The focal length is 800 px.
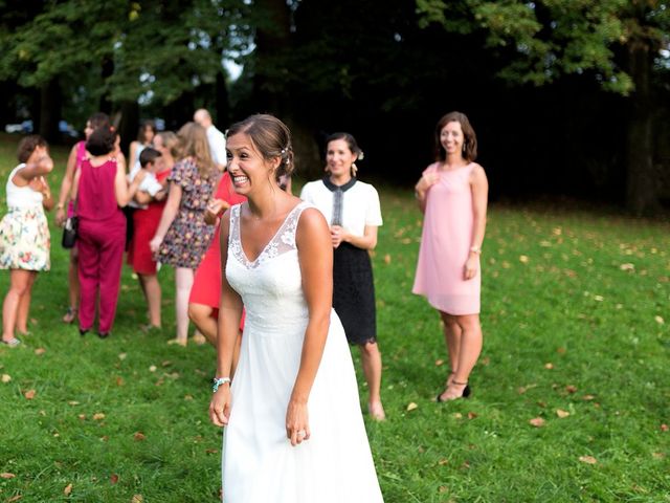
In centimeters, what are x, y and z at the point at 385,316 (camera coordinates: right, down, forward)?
(59, 76, 938)

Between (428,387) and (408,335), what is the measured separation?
1.65 metres

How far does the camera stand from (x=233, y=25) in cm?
1939

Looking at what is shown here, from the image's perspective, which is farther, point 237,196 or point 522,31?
point 522,31

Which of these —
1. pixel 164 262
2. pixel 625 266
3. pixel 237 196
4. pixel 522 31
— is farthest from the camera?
pixel 522 31

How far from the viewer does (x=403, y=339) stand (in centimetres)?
856

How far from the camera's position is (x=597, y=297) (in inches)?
412

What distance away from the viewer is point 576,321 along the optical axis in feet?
31.0

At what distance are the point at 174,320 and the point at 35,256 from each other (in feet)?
6.33

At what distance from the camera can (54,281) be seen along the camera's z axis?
10.3 meters

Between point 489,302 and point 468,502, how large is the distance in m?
5.46

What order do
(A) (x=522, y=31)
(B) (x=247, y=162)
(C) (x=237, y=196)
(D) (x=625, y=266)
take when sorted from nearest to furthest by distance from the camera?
(B) (x=247, y=162)
(C) (x=237, y=196)
(D) (x=625, y=266)
(A) (x=522, y=31)

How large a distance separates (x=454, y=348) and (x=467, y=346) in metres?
0.41

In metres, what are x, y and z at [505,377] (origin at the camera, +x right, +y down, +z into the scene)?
(1.56, 1.16, 7.38)

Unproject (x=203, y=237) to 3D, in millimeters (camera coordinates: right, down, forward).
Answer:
(-1301, -140, 7961)

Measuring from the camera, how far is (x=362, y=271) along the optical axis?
604 centimetres

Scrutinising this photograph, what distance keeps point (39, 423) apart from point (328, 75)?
16432mm

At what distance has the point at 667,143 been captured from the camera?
21734mm

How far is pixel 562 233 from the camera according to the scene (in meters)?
16.0

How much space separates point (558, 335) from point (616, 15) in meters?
10.1

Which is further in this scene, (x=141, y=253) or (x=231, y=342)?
(x=141, y=253)

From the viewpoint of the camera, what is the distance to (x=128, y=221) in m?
8.72

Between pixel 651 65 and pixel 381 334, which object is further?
pixel 651 65
